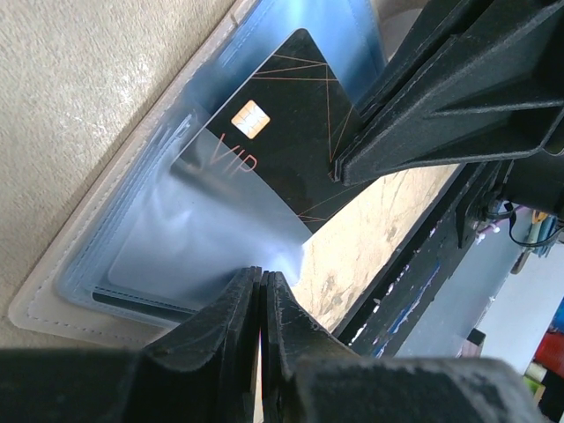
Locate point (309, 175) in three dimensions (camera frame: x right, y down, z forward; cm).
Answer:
(1.0, -1.3, 14.3)

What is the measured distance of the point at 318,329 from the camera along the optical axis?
8.7 centimetres

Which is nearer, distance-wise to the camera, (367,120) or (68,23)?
(68,23)

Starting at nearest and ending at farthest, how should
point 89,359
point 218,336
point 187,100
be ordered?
point 89,359 → point 218,336 → point 187,100

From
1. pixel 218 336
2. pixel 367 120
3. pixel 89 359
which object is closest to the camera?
pixel 89 359

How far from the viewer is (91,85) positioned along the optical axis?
0.093 meters

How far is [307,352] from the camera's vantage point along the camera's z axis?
0.238 feet

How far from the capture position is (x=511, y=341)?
8.267 feet

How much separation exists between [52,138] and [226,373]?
0.227 ft

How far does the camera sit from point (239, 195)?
0.435 ft

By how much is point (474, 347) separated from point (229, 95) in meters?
0.828

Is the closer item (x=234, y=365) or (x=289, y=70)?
(x=234, y=365)

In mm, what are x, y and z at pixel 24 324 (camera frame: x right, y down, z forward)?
(-71, 31, 103)

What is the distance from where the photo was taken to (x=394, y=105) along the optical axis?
0.129m

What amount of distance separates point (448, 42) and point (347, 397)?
4.84 inches

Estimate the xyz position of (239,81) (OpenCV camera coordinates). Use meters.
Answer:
(-0.014, -0.042, 0.122)

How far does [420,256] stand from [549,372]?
298.9 cm

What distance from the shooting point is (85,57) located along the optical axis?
0.090 metres

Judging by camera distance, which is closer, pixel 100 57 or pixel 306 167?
pixel 100 57

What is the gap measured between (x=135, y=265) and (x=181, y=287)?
20 millimetres

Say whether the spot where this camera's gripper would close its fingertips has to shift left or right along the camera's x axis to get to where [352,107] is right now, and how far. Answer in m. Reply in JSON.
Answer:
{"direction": "right", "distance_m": 0.033}

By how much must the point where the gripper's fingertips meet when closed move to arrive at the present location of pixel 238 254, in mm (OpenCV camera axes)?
(-8, -9, -3)

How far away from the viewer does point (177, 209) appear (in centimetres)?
12.0

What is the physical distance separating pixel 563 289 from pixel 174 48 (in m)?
3.225

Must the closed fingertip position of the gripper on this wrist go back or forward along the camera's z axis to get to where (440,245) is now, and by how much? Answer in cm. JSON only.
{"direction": "forward", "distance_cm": 21.6}

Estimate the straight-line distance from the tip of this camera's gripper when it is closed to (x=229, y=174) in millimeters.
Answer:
45

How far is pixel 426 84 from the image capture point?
12.4 cm
